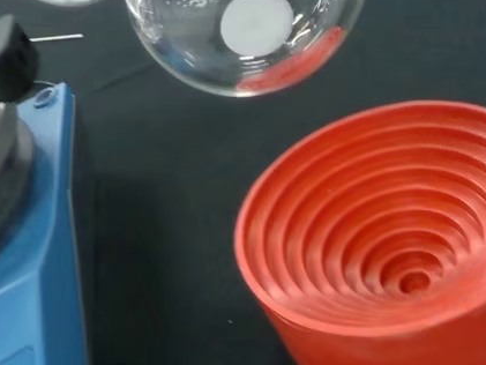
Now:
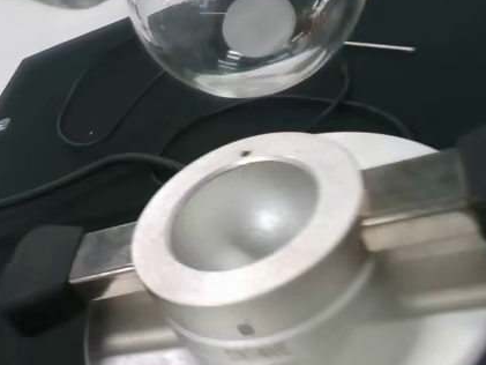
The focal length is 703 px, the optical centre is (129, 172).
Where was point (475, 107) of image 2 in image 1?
[109, 68]
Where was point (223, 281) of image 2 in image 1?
out of view
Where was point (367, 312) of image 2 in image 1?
out of view
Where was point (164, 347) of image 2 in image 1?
out of view
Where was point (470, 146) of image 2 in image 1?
out of view
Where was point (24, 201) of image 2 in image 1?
out of view
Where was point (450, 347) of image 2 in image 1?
out of view
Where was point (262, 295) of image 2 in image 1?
out of view
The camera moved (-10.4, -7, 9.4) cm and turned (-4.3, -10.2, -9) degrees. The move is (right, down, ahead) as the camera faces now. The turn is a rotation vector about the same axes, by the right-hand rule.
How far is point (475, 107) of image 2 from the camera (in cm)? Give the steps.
Same point in image 1: (109, 68)
Lens distortion: small
Corrected for the turn = (109, 68) rotated by (4.3, 10.2, 9) degrees = (256, 20)
Shift in x = 256 - 475 = -219 px
Pixels from centre = 256 - 129 = 127 px
Depth = (focal length * move right - pixels from centre * move ahead) / shift = (703 * (-10.4) - 127 * 9.4) / (-219) = (-7311.2 - 1193.8) / (-219) = -8505 / (-219) = 38.8 cm
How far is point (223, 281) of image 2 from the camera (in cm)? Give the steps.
Same point in image 1: out of view, so can't triangulate
Estimated depth: about 20.3 cm
